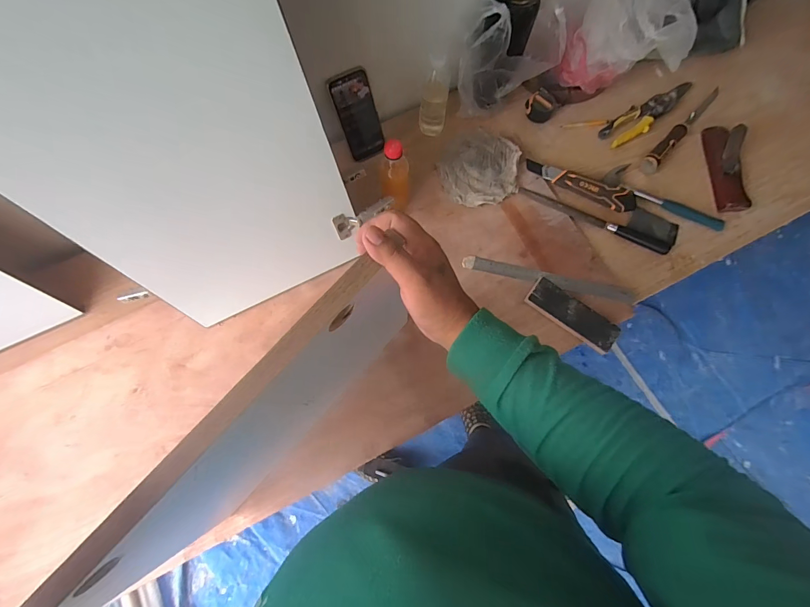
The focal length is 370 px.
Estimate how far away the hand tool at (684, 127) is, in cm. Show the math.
Edge pixels: (716, 87), (644, 173)
Real span across the view ≈ 24.2 cm
Apparent span = sqrt((716 - 644)^2 + (173 - 87)^2) = 112 px
Distance = focal length * real span / apparent span = 370 * 24.2 / 112 = 79.9 cm
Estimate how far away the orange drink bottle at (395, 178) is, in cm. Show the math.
Edge pixels: (396, 139), (396, 209)
Real span across the view ≈ 13.0 cm
Apparent span = 209 - 139 = 70 px
Distance = focal length * real span / apparent span = 370 * 13.0 / 70 = 68.7 cm
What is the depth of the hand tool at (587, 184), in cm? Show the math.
Edge pixels: (528, 170), (637, 204)
Real span across the view ≈ 23.6 cm
Apparent span = sqrt((637 - 528)^2 + (204 - 170)^2) = 114 px
Distance = focal length * real span / apparent span = 370 * 23.6 / 114 = 76.6 cm
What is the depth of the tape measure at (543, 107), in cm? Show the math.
Edge pixels: (528, 119), (552, 95)
Real span across the view ≈ 7.4 cm
Apparent span = sqrt((552 - 528)^2 + (119 - 95)^2) = 34 px
Distance = focal length * real span / apparent span = 370 * 7.4 / 34 = 80.5 cm
